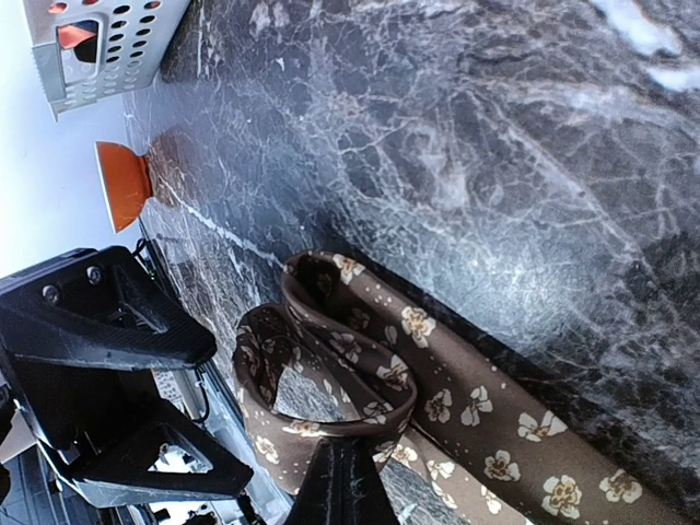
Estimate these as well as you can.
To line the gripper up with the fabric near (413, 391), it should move 0.019 m to the right and 0.016 m up.
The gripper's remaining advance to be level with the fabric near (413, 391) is 0.009 m.
